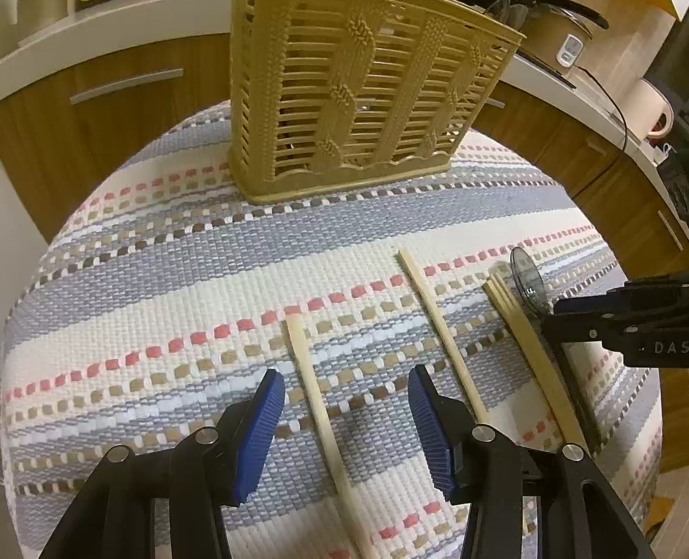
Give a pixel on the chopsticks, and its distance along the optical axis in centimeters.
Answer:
[334,444], 12.8 centimeters

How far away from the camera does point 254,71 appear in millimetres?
117

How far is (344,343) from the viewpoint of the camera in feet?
0.514

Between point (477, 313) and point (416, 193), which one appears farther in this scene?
point (416, 193)

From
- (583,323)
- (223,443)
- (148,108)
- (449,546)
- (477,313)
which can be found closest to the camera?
(223,443)

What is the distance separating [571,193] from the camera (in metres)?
0.733

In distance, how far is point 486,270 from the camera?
0.205 metres

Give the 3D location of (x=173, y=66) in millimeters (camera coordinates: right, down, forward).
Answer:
(-181, -230, 238)

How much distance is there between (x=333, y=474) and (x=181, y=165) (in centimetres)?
22.0

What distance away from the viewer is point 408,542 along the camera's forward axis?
4.24 inches

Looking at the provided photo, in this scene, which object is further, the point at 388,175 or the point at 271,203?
the point at 388,175

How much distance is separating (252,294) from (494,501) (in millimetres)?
143

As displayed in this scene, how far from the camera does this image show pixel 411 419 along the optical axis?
5.62 inches

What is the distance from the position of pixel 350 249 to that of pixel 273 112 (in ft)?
0.300

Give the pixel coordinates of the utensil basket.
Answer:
(348, 83)

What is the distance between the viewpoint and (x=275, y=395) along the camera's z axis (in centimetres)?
10.6

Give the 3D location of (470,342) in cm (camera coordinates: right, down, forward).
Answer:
(7.5, 3.7, 17.3)

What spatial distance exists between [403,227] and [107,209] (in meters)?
0.207

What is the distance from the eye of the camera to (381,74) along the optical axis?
0.461 ft
